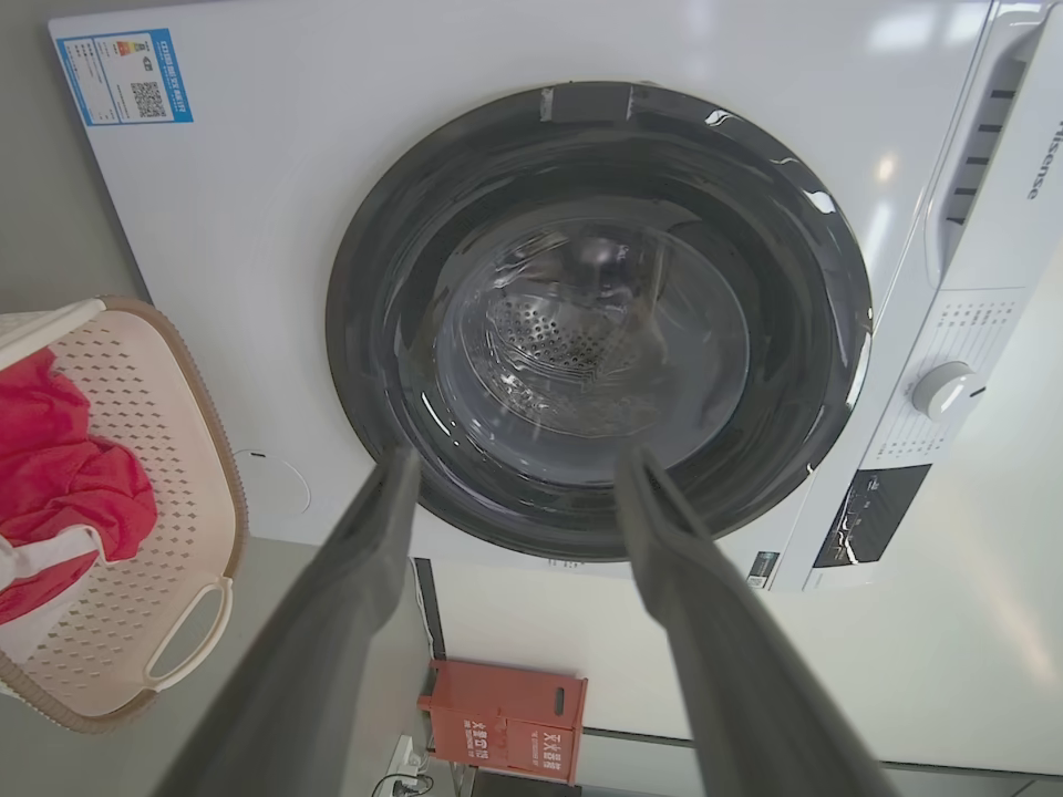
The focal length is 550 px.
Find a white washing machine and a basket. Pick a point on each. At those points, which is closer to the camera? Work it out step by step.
White washing machine: pixel (542, 230), depth ≈ 49.3 cm
Basket: pixel (84, 679), depth ≈ 43.5 cm
Compare the depths: 43.5 < 49.3
Closer: basket
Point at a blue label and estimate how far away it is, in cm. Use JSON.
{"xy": [123, 68], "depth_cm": 45.3}
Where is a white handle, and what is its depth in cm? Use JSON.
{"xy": [157, 682], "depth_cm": 45.1}
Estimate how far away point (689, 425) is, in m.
0.59
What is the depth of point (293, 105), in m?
0.45
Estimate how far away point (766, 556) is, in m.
0.70
